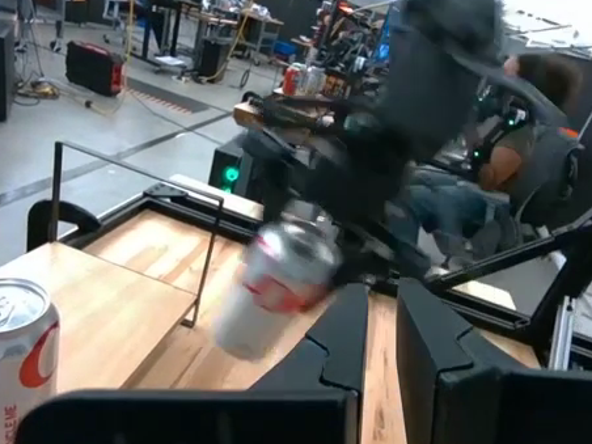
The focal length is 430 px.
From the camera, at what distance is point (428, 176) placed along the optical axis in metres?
1.990

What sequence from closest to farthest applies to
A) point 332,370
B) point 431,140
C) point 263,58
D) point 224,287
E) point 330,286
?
point 332,370 → point 431,140 → point 330,286 → point 224,287 → point 263,58

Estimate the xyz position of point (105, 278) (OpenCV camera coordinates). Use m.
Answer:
(-0.226, 0.067, 0.521)

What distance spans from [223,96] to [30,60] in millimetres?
2081

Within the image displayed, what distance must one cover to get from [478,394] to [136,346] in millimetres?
444

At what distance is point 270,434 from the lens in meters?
0.036

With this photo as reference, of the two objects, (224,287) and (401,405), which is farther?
(224,287)

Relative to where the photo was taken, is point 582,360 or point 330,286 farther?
point 582,360

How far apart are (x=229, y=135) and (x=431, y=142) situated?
4.392m

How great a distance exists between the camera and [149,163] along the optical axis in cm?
330.3

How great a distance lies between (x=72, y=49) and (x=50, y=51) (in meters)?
0.926

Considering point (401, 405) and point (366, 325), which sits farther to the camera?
point (401, 405)

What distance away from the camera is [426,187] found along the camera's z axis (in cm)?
198.8

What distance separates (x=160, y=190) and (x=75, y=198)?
201.2cm

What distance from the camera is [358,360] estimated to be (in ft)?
0.211

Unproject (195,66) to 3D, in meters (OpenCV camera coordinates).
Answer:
(-1.302, -2.043, 5.704)

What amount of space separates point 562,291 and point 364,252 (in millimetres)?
531

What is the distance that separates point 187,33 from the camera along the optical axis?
18.877 ft

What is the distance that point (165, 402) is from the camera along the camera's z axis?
0.036 metres

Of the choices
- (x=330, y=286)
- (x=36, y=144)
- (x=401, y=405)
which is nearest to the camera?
(x=330, y=286)

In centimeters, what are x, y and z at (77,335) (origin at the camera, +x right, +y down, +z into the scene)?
(-21.4, 11.3, 43.1)

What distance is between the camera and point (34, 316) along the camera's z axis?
0.280m

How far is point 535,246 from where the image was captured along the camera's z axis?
647mm
